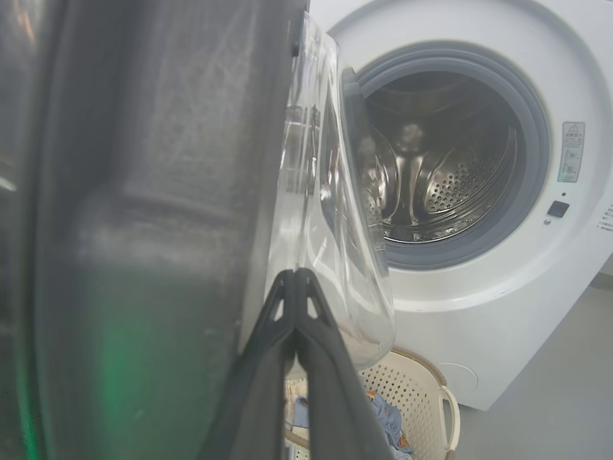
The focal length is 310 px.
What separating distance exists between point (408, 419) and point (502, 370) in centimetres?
19.1

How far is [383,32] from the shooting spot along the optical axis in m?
0.38

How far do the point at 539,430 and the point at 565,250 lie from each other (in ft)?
1.45

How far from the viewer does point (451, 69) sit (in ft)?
1.27

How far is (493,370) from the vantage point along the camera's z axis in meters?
0.58

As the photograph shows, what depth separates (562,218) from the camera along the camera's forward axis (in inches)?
17.50

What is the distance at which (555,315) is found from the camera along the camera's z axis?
498mm

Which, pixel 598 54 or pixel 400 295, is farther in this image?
pixel 400 295

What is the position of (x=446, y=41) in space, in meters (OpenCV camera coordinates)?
(0.167, -0.226, 0.371)

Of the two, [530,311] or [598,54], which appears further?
[530,311]

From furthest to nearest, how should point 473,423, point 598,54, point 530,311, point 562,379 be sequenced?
point 562,379
point 473,423
point 530,311
point 598,54

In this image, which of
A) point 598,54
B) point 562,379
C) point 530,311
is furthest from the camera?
point 562,379

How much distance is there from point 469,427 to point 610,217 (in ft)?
1.52

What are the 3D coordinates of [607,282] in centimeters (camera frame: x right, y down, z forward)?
(113.5, 19.9, 117.4)

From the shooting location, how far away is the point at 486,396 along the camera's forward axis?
611mm

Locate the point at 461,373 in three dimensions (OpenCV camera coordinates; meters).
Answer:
(0.291, 0.270, 0.600)

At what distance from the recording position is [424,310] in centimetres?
55.6

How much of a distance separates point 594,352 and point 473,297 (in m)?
0.68

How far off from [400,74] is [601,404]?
893 mm

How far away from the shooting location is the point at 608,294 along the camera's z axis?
1177 millimetres

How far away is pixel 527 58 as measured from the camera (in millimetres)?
365

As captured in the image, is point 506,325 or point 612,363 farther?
point 612,363

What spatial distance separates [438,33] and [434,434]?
1.898 feet
